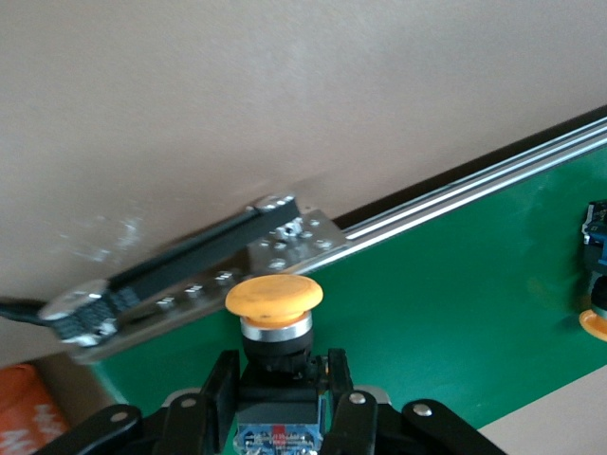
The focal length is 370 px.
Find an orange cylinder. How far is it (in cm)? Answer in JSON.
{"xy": [32, 421], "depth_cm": 20.6}
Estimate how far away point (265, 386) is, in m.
0.142
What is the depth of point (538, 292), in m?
0.204
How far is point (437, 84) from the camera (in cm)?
23.0
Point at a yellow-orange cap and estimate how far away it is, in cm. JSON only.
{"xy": [272, 300], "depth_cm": 13.9}
